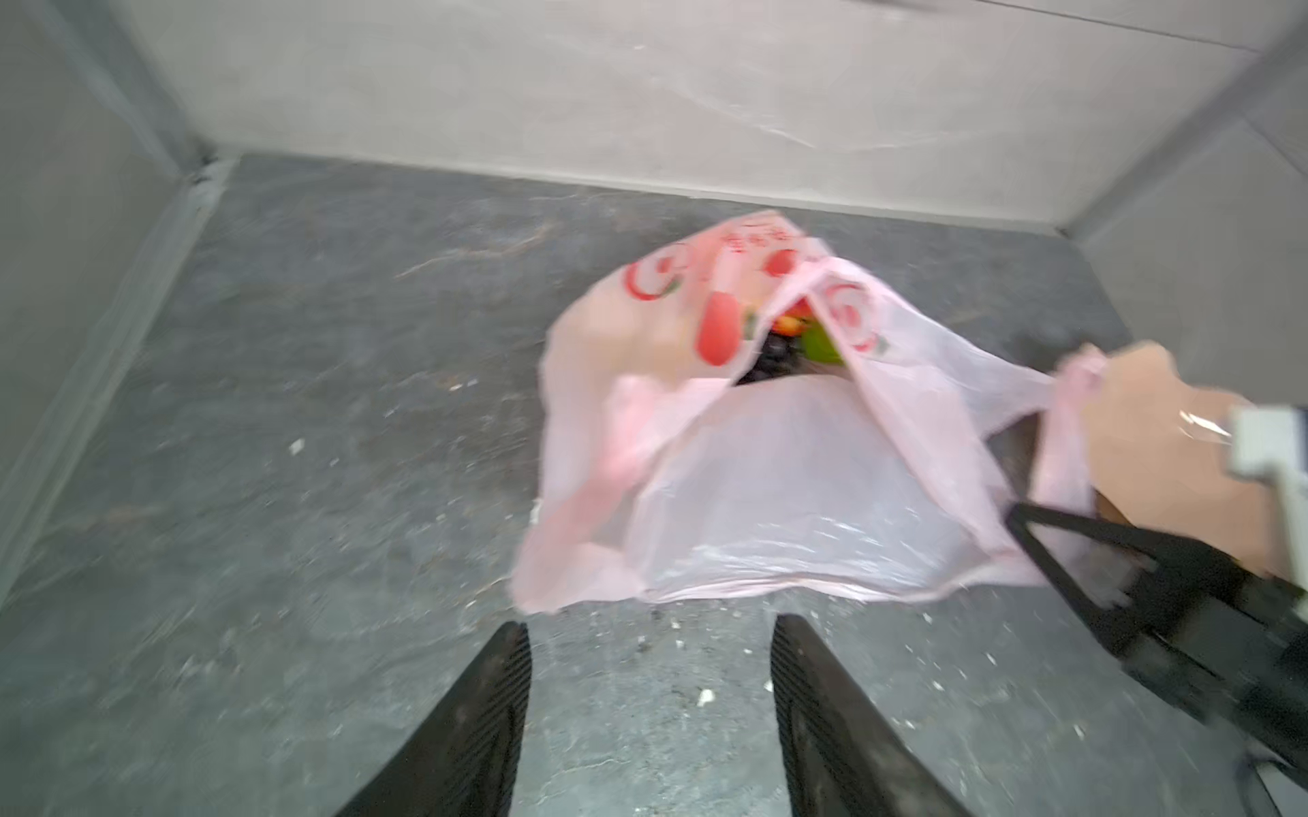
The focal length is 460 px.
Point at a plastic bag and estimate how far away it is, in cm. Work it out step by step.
Position in the image: (828, 525)
Edge pixels: (799, 232), (810, 587)
Span in the image = sqrt((810 - 799)^2 + (587 - 232)^2) = 355 px
Physical span ≈ 23.4 cm
Distance = focal length * physical span / span in the image = 460 * 23.4 / 355 = 30.3 cm
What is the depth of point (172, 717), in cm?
29.6
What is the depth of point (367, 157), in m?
0.535
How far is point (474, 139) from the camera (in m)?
0.539
